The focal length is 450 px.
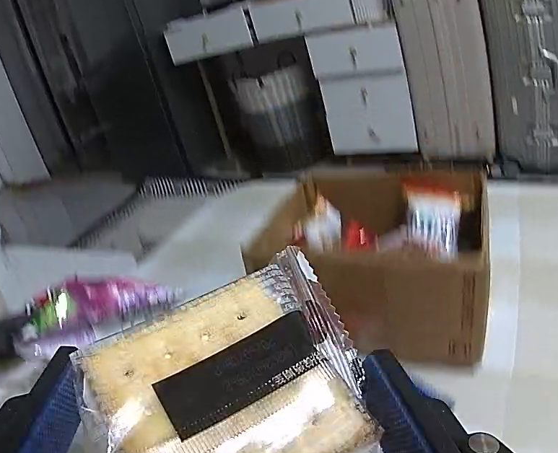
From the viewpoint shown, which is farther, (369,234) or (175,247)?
(175,247)

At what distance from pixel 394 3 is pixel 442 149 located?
55.0cm

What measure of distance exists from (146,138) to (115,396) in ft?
7.128

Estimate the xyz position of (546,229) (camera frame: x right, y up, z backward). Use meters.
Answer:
(0.316, 0.000, -0.453)

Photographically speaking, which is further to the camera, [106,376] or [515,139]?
[515,139]

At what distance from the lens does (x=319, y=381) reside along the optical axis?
0.108 meters

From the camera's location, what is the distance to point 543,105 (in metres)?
1.267

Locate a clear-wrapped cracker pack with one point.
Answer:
(225, 392)

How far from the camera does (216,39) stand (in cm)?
166.1

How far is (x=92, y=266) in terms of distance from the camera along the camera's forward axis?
82.3 cm

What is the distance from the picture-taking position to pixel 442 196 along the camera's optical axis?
395 millimetres

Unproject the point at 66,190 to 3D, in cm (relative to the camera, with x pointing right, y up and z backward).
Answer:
(-139.7, 25.2, -269.1)

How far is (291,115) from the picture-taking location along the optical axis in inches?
71.25

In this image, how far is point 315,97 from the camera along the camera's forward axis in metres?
1.831

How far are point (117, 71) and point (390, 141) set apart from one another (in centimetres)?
132.3

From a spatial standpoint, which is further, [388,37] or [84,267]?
[388,37]

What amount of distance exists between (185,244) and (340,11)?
1.198m

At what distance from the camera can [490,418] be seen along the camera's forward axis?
28.0cm
